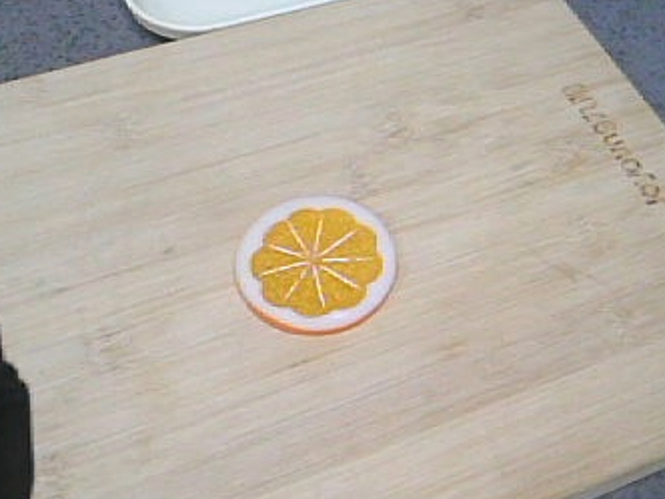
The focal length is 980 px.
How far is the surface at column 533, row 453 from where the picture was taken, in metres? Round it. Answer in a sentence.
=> It's about 0.31 m away.
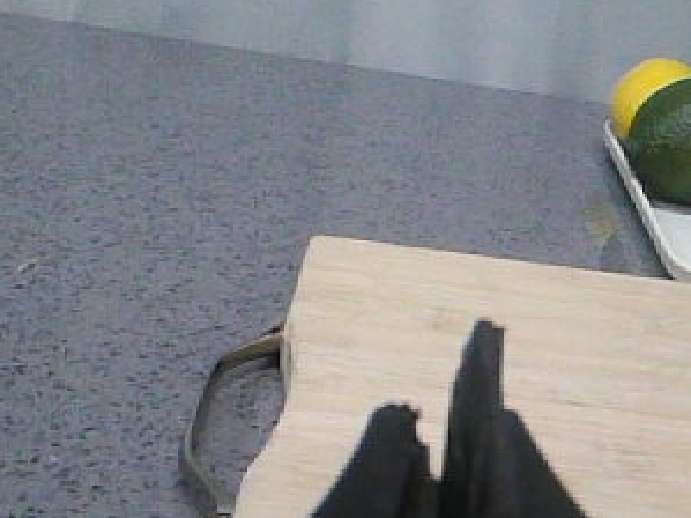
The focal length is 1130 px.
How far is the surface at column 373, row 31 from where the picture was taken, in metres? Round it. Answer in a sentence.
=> It's about 0.76 m away.
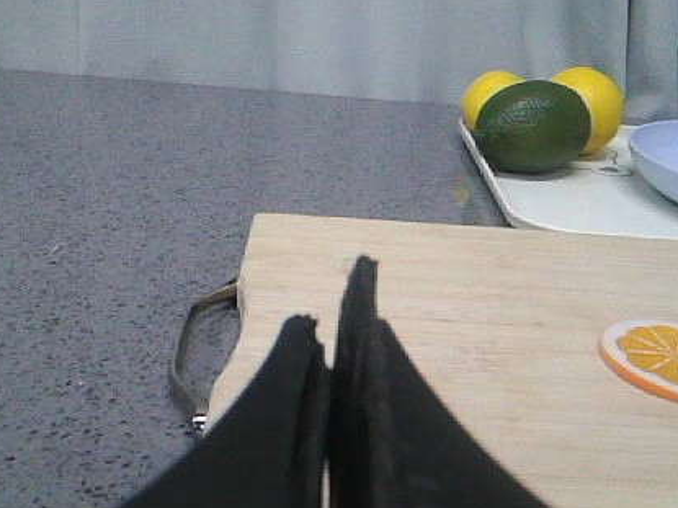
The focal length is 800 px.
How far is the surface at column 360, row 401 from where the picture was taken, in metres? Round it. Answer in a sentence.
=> It's about 0.10 m away.
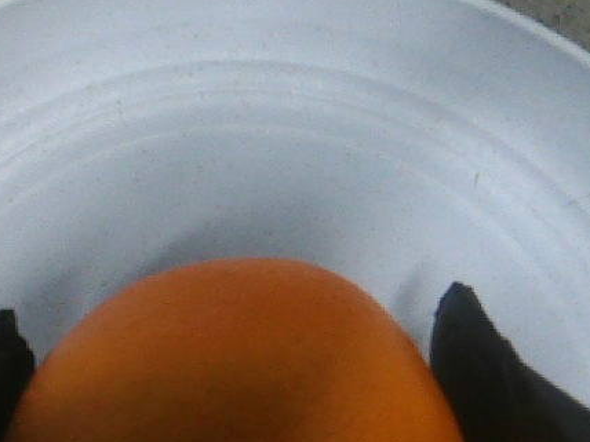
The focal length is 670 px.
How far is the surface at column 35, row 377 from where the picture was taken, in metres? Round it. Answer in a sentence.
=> It's about 0.10 m away.
